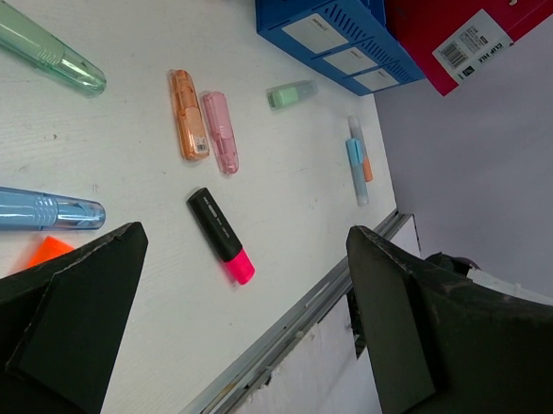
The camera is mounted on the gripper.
the orange highlighter at pixel (191, 125) side relative to gripper (left/right): Left
lateral correction for the black-and-pink highlighter at pixel (218, 230): Left
fingertips to the black-and-pink highlighter at pixel (218, 230) along approach axis: 4.5 in
